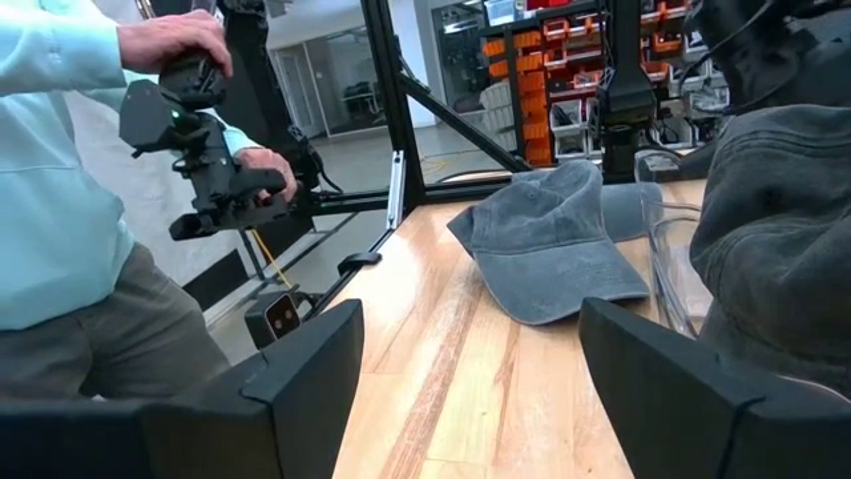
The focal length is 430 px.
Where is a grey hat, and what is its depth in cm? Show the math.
Position in the image: (551, 261)
Opposite edges: (484, 279), (604, 229)
Apparent size = √((604 − 484)² + (279 − 229)²) = 130 px
Physical size ≈ 13.5 cm
Depth = focal length × physical size ÷ apparent size = 430 × 13.5 ÷ 130 = 44.7 cm
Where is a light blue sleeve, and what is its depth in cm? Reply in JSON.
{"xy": [60, 57], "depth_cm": 40.0}
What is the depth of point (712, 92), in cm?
207.3
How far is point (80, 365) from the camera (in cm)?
54.4
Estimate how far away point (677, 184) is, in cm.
66.9
